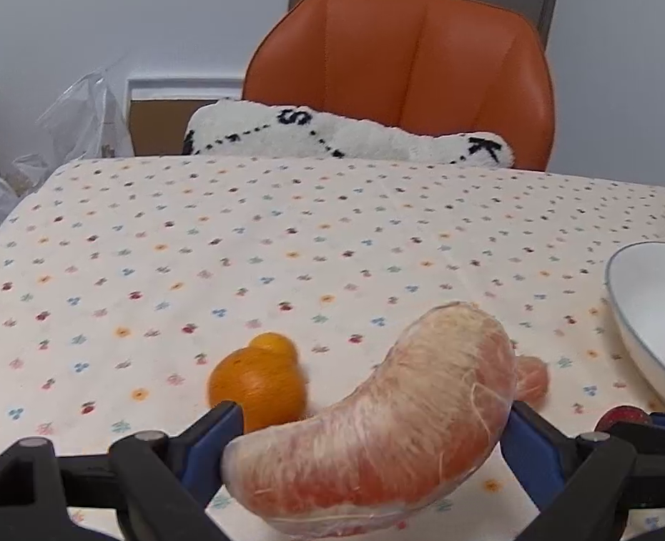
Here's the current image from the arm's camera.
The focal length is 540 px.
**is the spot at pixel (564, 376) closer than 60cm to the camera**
yes

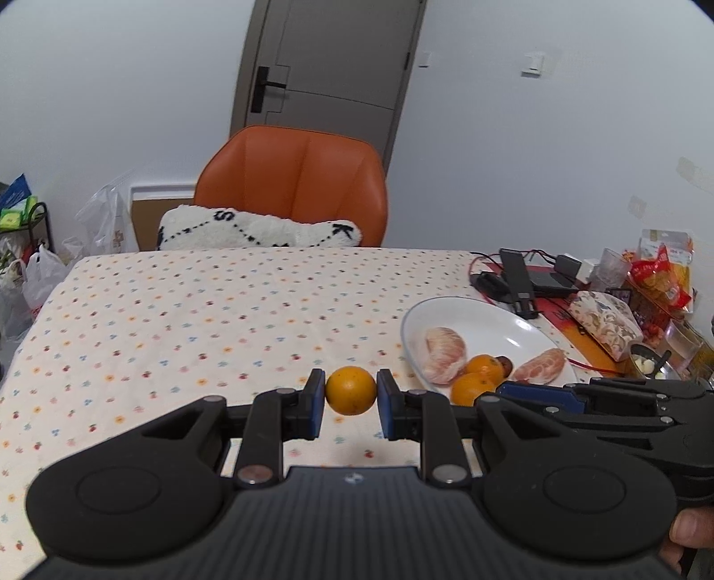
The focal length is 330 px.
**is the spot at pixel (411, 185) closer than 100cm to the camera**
no

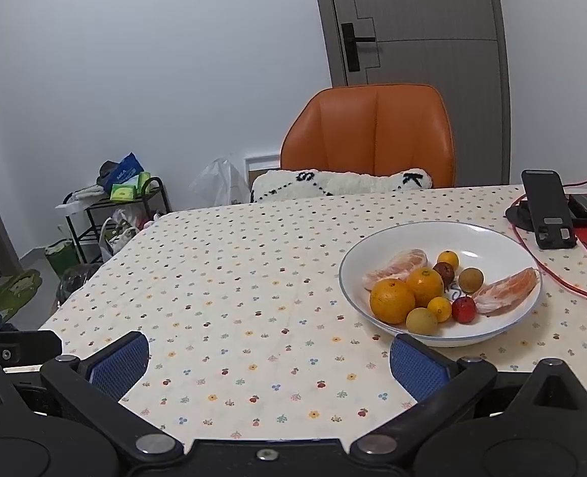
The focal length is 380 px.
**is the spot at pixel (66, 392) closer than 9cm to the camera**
yes

